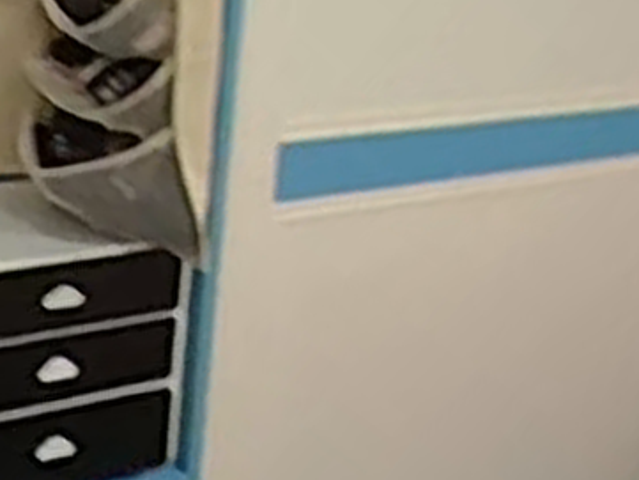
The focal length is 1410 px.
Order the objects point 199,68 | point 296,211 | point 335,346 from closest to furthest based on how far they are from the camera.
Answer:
point 199,68 → point 296,211 → point 335,346

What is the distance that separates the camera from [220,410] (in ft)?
6.309

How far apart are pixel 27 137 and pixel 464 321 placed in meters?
0.688

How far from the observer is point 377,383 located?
201.3 cm

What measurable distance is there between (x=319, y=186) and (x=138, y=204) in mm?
234

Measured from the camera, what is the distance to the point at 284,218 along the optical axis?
5.814 feet

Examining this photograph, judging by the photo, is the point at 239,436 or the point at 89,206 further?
the point at 239,436

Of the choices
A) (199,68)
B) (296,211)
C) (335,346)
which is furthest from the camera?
(335,346)

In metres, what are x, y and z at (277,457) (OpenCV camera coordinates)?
(-0.060, 0.307, 2.005)

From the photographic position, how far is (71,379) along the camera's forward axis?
1.692m

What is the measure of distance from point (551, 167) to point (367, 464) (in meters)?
0.531

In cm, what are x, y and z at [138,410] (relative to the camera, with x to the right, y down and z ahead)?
(-22.3, 20.9, 174.9)

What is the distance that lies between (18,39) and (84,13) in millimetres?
107

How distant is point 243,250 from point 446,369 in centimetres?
43.2

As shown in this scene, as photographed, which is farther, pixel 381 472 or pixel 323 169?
pixel 381 472

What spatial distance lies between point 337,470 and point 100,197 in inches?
24.19

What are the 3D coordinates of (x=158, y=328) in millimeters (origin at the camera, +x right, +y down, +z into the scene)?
(-194, 107, 1710)

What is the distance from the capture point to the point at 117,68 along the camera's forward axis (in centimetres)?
161.8

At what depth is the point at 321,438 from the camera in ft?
6.628

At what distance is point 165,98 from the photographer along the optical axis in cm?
160.9

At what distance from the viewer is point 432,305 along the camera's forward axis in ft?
6.436

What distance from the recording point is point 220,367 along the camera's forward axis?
1895 mm

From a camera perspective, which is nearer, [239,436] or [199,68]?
[199,68]
